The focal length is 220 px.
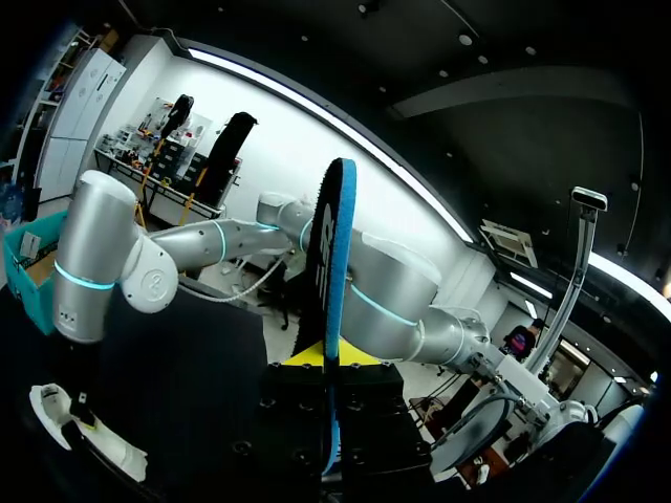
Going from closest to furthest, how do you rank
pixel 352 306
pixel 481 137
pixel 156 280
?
pixel 156 280 → pixel 352 306 → pixel 481 137

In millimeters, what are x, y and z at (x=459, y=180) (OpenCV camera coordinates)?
(2292, -1387, 3378)

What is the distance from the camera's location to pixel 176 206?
2565 millimetres

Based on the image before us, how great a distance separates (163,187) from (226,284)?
148.4 cm

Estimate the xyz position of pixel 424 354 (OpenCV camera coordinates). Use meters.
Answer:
(0.163, 0.175, 0.347)

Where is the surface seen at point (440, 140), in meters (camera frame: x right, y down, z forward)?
(1.726, -1.868, 2.900)

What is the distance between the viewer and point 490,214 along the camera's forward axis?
3.43 metres

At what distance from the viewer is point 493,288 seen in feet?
17.02

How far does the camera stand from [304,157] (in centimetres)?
292.1

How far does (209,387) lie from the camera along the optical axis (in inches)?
17.98

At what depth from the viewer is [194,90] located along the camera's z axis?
204.7 centimetres

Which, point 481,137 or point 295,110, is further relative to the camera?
point 295,110

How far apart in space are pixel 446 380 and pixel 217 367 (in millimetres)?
4032

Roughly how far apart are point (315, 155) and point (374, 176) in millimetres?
1029

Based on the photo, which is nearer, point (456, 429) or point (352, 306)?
point (352, 306)

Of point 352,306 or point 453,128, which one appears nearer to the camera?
point 352,306

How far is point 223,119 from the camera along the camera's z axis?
2375 mm

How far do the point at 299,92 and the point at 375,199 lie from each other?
2040 mm

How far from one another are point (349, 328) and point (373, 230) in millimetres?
3419

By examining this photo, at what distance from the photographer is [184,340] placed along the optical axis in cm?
54.5

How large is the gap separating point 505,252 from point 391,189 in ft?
8.26

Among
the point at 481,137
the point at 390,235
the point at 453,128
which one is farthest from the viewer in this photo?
the point at 390,235

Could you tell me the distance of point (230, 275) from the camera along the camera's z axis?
2.79m
